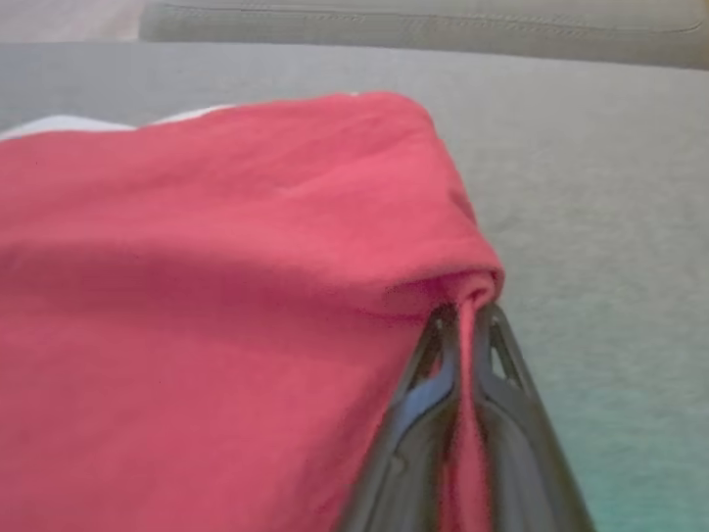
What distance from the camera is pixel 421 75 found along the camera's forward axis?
0.879 feet

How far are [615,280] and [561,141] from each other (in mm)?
86

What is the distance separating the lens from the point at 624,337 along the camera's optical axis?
5.29 inches

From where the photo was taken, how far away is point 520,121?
8.76 inches

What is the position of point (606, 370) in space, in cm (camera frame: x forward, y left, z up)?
(12.8, -7.3, -3.1)

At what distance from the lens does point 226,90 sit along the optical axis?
269 mm

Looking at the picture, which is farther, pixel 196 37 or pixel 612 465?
pixel 196 37

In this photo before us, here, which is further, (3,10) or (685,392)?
(3,10)

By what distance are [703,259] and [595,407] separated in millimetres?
77

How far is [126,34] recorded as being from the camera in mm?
1329

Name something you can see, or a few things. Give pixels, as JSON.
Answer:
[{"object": "red cloth", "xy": [126, 328]}]

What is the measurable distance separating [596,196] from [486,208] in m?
0.05

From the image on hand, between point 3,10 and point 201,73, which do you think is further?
point 3,10

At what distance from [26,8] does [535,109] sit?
1.79 meters

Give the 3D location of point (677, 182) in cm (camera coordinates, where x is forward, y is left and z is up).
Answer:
(18.1, -13.5, 3.6)

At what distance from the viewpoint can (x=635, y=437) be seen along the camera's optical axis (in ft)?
0.38

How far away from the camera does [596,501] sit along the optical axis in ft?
0.35

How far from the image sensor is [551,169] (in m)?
0.19
